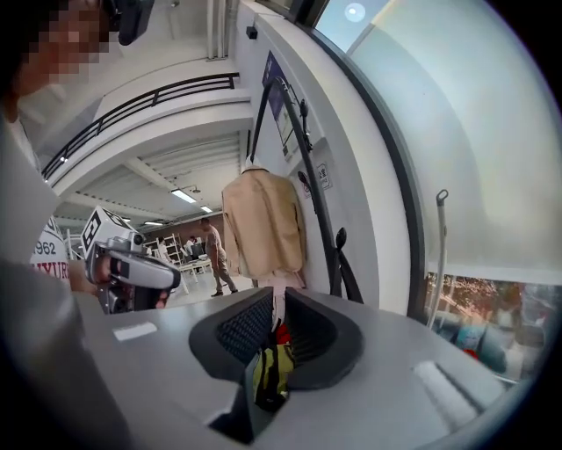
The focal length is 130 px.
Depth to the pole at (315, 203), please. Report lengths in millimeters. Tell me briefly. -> Somewhere near 281 mm.
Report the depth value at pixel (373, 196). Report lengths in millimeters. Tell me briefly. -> I'd say 384 mm.
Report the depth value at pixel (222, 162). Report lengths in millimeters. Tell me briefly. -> 2742 mm, roughly.
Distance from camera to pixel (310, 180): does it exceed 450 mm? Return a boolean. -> False
